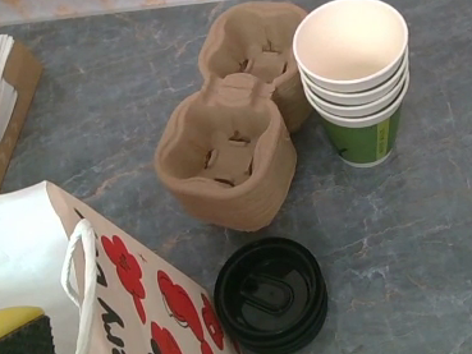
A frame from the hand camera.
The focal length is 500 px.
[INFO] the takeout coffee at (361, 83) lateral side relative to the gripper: right
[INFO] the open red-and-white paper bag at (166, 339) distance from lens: 27.7 cm
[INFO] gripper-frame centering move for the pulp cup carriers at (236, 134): left by 4.6 cm and down by 12.5 cm
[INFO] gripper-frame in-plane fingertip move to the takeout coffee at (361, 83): right by 5.6 cm and down by 5.0 cm
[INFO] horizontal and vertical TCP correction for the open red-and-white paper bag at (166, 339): left by 6.6 cm and down by 14.7 cm
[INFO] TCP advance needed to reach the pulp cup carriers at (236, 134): 35.4 cm
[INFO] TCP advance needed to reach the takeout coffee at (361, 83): 28.3 cm
